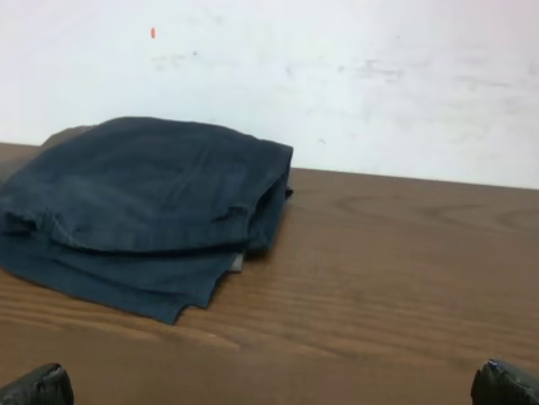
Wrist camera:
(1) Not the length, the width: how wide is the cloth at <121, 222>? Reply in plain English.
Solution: 24.3 cm
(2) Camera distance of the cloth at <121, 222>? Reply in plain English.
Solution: The depth is 36.1 cm.
